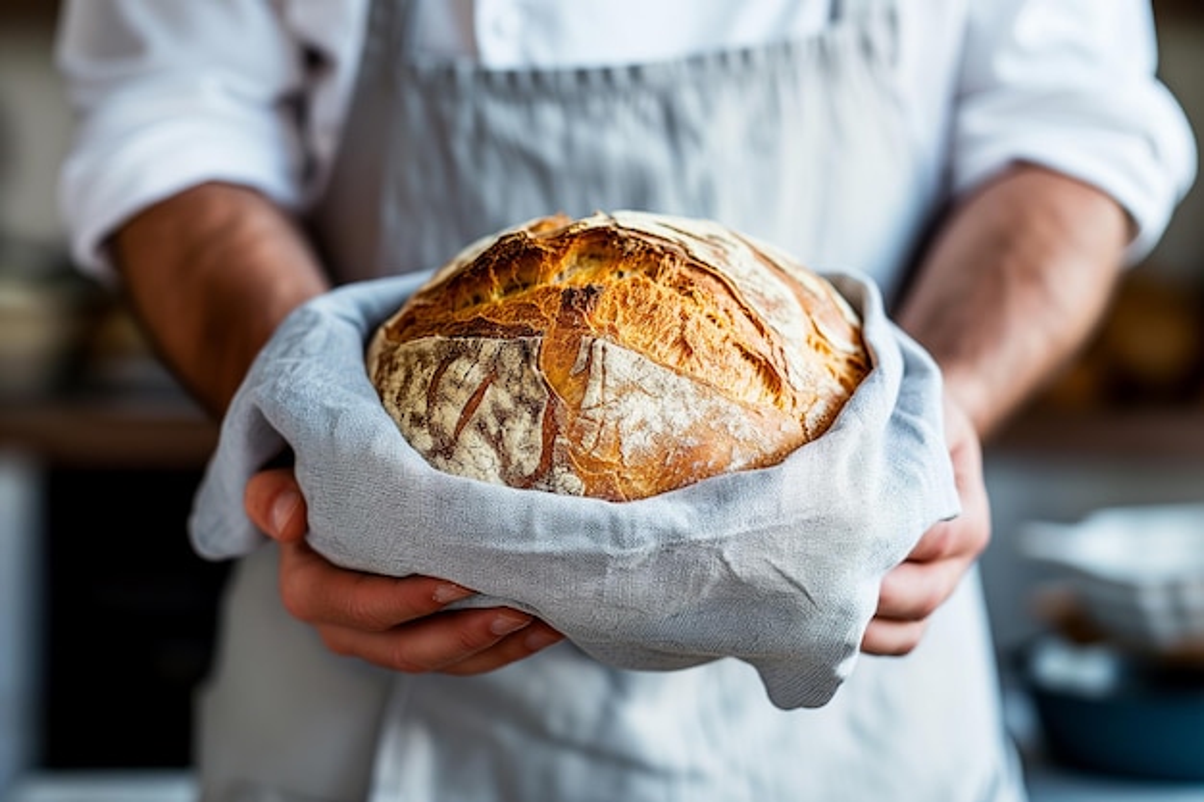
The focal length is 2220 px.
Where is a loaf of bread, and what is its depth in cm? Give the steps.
Position in the image: (618, 354)
Edges: (368, 366), (864, 347)
Size in pixels = √((864 - 368)² + (366 - 347)²) = 496 px
Actual size ≈ 23.0 cm
Distance = focal length × actual size / size in pixels = 2220 × 23.0 / 496 = 102.9 cm
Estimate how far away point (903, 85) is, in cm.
132.8
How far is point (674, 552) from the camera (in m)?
0.950
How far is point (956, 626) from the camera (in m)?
1.289
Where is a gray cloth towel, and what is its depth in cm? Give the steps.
Position in the image: (589, 551)
Edges: (214, 458), (906, 551)
Size in pixels = √((906 - 214)² + (551 - 458)²) = 698 px
Actual size ≈ 30.7 cm
Distance = focal length × actual size / size in pixels = 2220 × 30.7 / 698 = 97.6 cm
